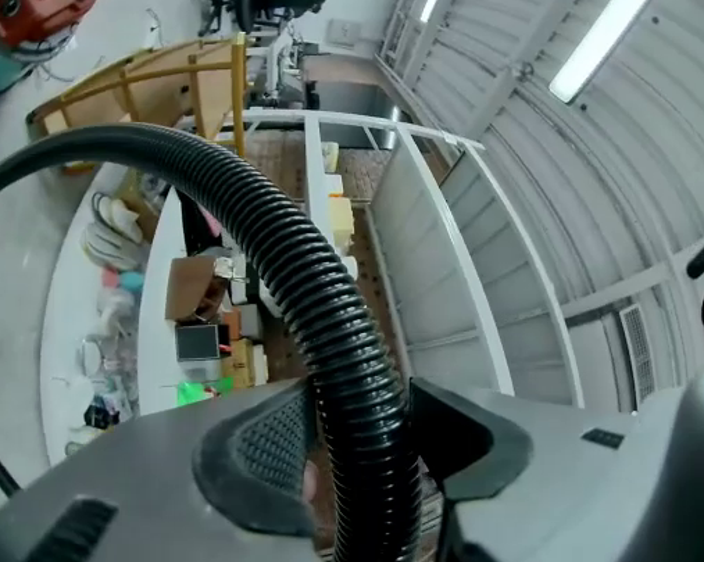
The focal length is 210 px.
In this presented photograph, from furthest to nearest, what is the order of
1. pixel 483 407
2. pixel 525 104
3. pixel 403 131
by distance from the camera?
pixel 525 104 > pixel 403 131 > pixel 483 407

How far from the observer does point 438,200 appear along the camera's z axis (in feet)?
2.30

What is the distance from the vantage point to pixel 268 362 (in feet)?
3.26

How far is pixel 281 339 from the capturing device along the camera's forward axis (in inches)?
40.95

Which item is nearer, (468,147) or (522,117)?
(468,147)

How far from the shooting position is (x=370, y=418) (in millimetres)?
74

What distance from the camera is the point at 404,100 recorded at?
256.1cm

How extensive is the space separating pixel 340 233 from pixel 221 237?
1.520 feet

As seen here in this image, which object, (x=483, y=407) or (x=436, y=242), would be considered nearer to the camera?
(x=483, y=407)

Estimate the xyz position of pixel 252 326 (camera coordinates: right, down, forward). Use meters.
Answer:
(-0.390, 0.180, 0.778)

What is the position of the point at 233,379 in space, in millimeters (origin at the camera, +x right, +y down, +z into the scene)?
(-430, 359, 679)

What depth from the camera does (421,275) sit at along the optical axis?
0.88 m

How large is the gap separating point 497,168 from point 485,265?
157.3 cm

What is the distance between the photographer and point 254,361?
837 mm

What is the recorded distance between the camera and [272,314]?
95.2 cm

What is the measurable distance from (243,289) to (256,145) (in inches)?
57.52

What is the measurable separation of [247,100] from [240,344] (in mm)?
1533
